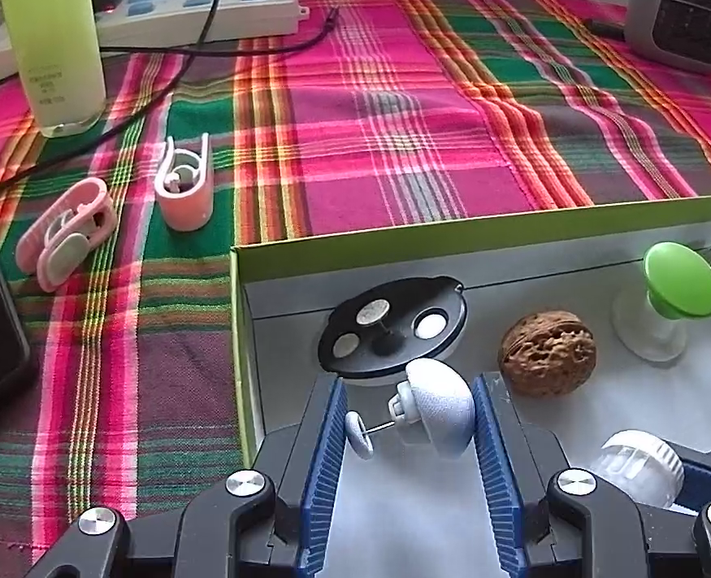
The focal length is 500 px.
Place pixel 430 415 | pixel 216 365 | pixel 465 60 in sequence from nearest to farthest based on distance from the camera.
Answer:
pixel 430 415 → pixel 216 365 → pixel 465 60

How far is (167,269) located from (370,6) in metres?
0.281

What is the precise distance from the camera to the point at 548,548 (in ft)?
0.218

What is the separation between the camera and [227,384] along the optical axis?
0.151 m

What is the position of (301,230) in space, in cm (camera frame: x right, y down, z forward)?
(-2.1, -2.2, 19.1)

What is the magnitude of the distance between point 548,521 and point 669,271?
113 mm

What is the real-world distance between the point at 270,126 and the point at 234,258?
11.8cm

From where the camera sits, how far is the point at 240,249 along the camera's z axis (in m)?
0.139

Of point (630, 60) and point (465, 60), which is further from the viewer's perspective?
point (630, 60)

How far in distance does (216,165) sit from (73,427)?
127 mm

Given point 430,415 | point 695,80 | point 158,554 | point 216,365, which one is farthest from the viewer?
point 695,80

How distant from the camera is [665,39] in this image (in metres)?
0.305

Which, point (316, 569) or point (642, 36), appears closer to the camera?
point (316, 569)

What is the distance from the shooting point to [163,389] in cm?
14.8

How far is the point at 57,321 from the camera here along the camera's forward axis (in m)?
0.161

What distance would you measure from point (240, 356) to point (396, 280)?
5.9cm

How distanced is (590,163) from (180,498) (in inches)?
9.08

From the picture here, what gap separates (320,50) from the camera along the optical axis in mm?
290

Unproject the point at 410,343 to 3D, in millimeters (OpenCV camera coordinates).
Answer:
(15, 15, 134)

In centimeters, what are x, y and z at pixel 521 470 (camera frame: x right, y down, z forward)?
(2.8, 3.2, 8.1)

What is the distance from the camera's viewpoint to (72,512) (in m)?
0.121

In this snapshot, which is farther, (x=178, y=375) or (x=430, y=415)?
(x=178, y=375)

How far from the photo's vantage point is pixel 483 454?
9.9cm
